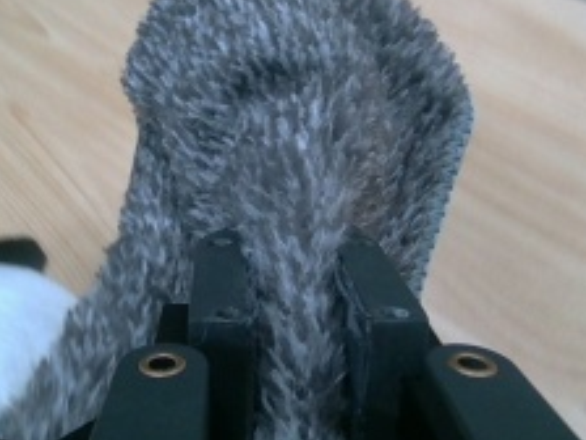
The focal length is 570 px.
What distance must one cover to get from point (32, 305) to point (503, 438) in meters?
0.168

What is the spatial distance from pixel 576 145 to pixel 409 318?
235 mm

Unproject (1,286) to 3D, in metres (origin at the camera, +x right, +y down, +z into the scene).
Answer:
(-0.103, 0.023, 0.190)

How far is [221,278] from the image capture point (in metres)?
0.086

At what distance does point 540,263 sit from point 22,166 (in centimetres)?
27.5

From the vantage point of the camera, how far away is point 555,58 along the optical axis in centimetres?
30.7

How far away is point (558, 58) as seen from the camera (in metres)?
0.307

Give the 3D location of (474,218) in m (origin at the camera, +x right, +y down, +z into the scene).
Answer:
(0.081, 0.000, 0.265)

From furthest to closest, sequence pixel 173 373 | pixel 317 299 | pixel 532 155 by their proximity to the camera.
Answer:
1. pixel 532 155
2. pixel 317 299
3. pixel 173 373

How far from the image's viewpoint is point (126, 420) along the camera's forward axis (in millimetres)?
59

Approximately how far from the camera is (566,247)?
253 millimetres

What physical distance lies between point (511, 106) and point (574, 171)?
0.046 metres

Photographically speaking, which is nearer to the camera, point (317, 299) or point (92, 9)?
point (317, 299)

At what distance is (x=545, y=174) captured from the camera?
0.894ft

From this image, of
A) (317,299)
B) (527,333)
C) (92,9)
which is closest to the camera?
(317,299)

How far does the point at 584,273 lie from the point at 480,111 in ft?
0.312

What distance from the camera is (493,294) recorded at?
0.245 meters

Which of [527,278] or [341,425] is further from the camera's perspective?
[527,278]

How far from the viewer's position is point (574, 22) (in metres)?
0.319

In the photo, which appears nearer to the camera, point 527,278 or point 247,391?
point 247,391

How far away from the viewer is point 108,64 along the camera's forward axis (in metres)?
0.353

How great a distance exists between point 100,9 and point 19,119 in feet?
0.329

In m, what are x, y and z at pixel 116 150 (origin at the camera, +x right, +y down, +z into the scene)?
(-0.100, -0.039, 0.315)
